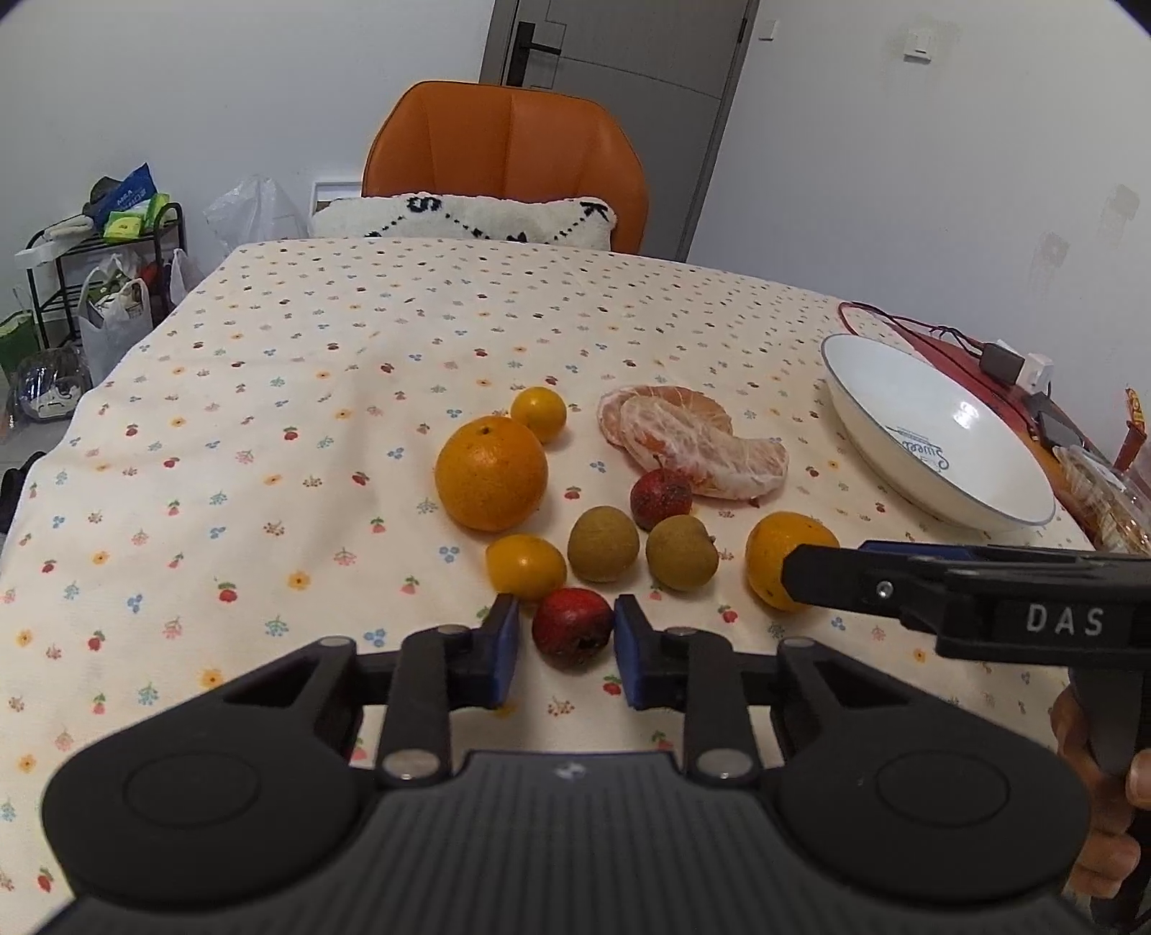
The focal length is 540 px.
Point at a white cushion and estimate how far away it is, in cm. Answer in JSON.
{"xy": [468, 216], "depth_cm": 69.8}
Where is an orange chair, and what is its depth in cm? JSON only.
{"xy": [504, 159], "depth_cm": 78.9}
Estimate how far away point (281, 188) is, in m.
1.287
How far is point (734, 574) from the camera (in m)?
0.206
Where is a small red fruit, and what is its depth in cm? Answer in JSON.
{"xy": [572, 628], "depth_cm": 15.3}
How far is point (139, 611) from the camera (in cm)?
13.3
